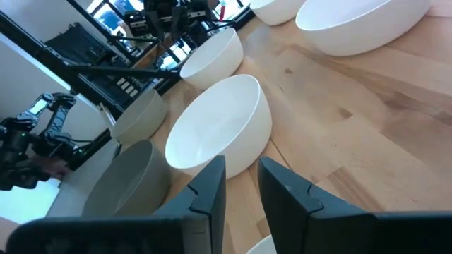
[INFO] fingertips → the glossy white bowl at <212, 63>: 38.3 cm
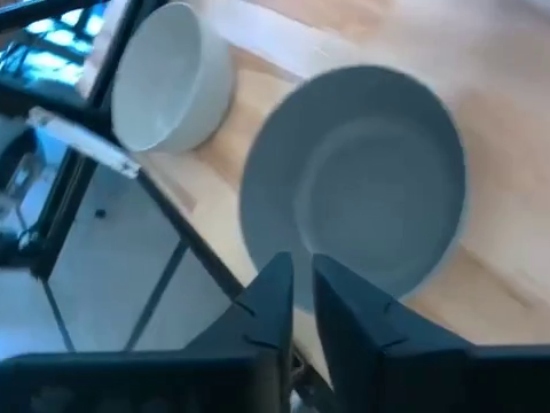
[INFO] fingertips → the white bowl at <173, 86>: 40.1 cm
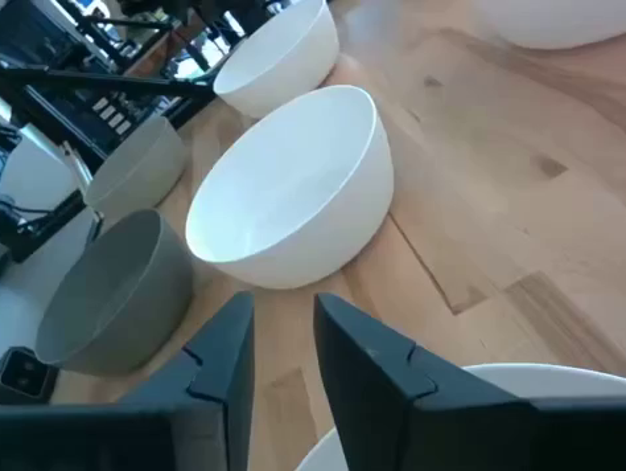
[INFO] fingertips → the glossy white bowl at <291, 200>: 25.5 cm
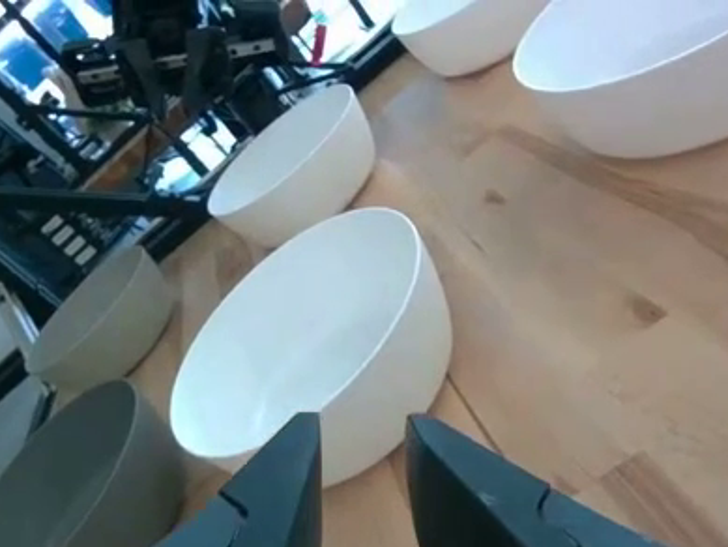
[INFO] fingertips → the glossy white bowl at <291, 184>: 38.3 cm
